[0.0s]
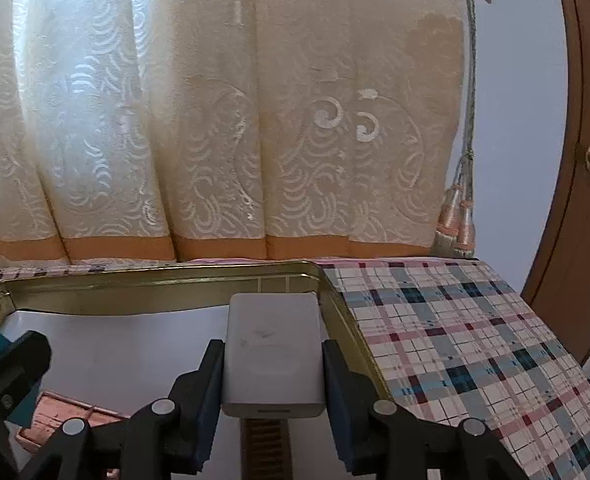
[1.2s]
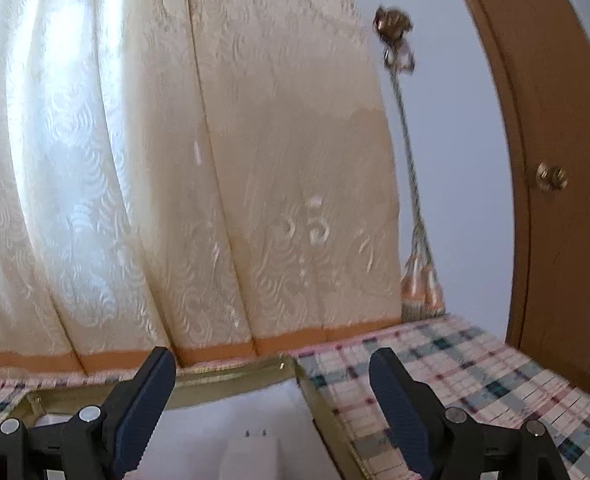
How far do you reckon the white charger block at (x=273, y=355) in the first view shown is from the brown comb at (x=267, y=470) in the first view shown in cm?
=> I'd say 6.5 centimeters.
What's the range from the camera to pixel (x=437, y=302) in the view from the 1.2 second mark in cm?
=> I'd say 43.2 centimeters.
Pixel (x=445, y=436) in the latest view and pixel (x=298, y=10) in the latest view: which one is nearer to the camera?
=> That's pixel (x=445, y=436) in the latest view.
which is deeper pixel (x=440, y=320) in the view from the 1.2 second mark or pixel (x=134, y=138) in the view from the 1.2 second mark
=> It's pixel (x=440, y=320) in the view from the 1.2 second mark.
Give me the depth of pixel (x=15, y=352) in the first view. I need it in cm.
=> The depth is 6.9 centimeters.
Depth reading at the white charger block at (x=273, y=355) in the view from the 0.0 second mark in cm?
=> Depth: 10.3 centimeters.
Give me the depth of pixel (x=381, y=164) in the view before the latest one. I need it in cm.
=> Close to 29.3 centimeters.
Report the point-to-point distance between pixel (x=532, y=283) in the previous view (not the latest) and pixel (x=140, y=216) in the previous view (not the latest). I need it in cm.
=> It comes to 71.7 centimeters.
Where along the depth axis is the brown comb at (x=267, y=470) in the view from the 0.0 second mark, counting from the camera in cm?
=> Around 11.2 centimeters.
